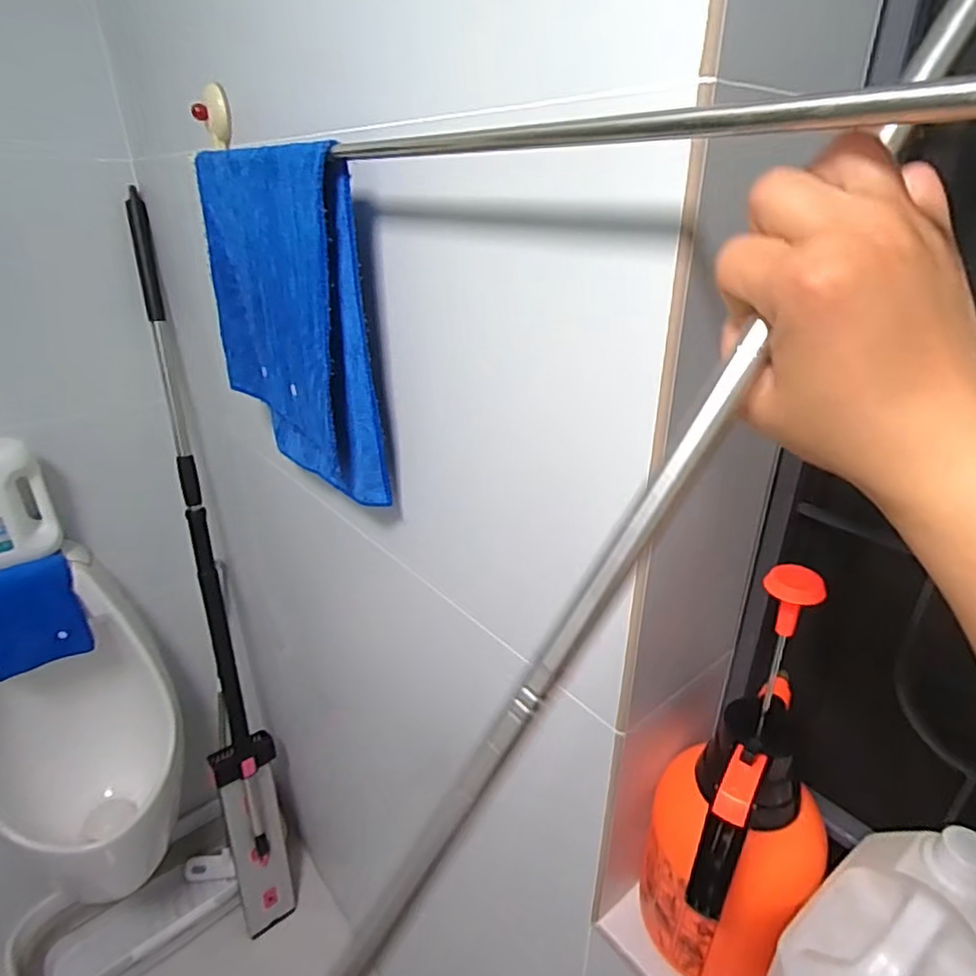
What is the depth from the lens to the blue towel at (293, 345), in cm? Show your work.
Edge pixels: (304, 142), (355, 502)
Real size across the line of sight ≈ 33.8 cm
Size in pixels = √((355 - 304)² + (502 - 142)²) = 364 px
Focal length ≈ 600 px
Distance from the camera = focal length · real size / size in pixels = 600 · 33.8 / 364 = 55.7 cm
